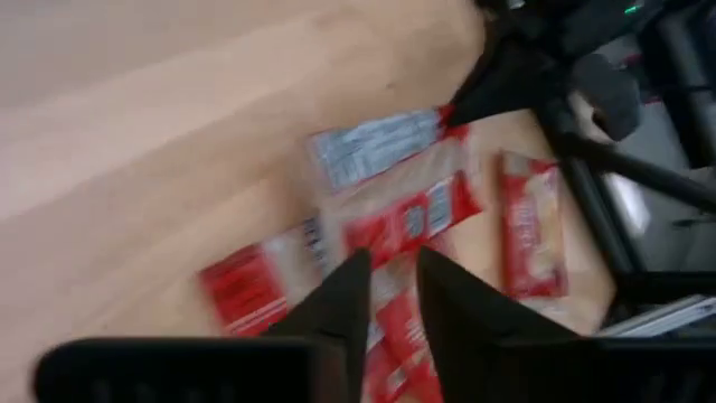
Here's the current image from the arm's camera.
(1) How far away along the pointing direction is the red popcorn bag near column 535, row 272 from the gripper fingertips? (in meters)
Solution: Roughly 0.239 meters.
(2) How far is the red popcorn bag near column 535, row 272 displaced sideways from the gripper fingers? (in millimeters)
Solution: 174 millimeters to the right.
